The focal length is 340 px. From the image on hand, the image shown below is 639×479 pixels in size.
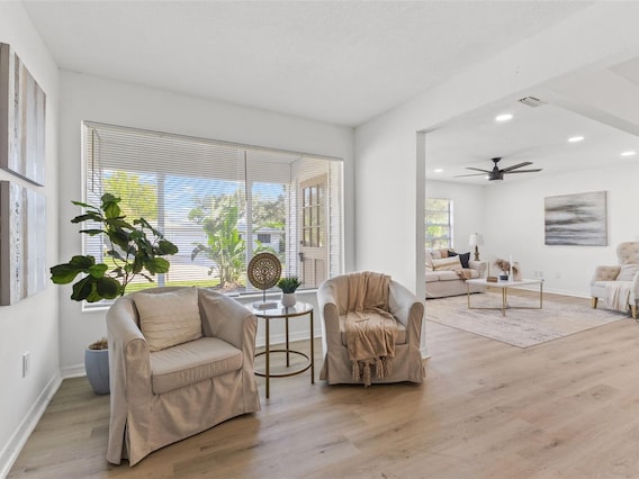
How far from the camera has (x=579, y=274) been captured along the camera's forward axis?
6.59m

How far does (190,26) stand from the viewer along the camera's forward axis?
2.16 meters

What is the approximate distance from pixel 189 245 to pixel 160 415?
1727mm

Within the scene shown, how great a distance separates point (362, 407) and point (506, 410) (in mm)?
951

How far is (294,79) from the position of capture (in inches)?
113

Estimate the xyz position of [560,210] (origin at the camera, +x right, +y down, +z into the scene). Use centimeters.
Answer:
(486, -58, 686)

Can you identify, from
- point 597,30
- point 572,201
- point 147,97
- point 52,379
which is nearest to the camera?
point 597,30

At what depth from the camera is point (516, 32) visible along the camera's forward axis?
226 cm

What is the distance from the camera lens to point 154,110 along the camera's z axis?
305cm

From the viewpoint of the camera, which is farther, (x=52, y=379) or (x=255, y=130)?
(x=255, y=130)

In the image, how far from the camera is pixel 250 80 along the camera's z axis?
2894 millimetres

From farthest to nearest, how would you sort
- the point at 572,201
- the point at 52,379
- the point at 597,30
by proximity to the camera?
the point at 572,201, the point at 52,379, the point at 597,30

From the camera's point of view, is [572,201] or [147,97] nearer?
[147,97]

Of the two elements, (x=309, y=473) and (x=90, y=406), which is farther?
(x=90, y=406)

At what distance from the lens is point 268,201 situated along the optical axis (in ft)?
12.1

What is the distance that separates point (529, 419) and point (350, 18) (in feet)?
9.05

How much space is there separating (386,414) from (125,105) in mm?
3242

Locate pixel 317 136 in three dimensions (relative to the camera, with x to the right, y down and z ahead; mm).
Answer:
(-24, -1190, 3889)

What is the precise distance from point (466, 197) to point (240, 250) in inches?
255

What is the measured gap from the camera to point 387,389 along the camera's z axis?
2.57 meters

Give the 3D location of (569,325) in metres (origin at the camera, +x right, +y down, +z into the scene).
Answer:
(3.22, 1.11, 4.37)

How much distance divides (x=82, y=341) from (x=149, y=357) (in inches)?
58.2

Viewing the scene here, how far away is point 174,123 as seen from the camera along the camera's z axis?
10.3ft
